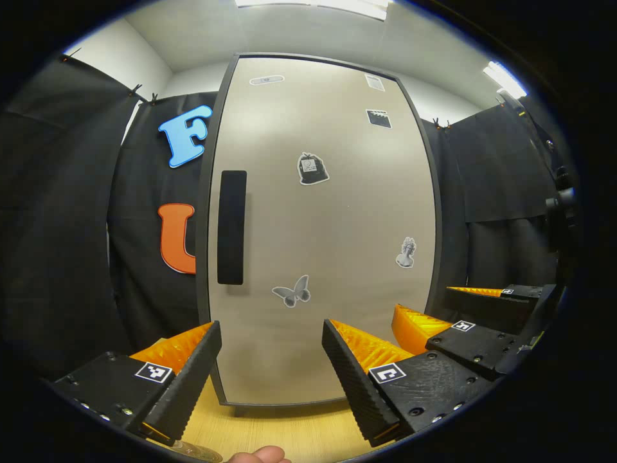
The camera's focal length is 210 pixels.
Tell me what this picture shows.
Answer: A wide-angle view shows open gripper jaws with orange inserts in front of a beige door-like panel with a black handle and grey stickers, with black cloth and the large letters F and U beside it.
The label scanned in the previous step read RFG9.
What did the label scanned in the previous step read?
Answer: It read RFG9.
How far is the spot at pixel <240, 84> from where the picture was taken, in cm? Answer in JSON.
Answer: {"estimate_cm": 24.9}
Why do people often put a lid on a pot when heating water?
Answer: The lid traps heat, so the water boils sooner.
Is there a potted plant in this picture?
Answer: No, there is no potted plant in view.
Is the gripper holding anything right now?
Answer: No, the gripper's jaws are open and empty.
